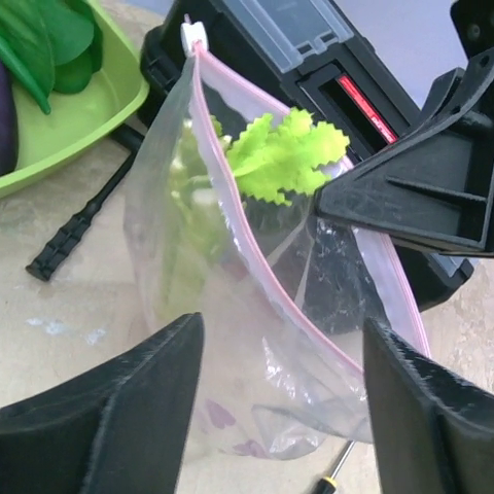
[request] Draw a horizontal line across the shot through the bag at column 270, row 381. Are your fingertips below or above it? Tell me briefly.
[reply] The fingertips appear above the bag at column 270, row 381 in the shot.
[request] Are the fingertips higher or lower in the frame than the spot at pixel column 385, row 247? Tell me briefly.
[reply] In the frame, the fingertips appear lower than the spot at pixel column 385, row 247.
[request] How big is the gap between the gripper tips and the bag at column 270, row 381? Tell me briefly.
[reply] The fingertips are 8.6 cm from the bag at column 270, row 381.
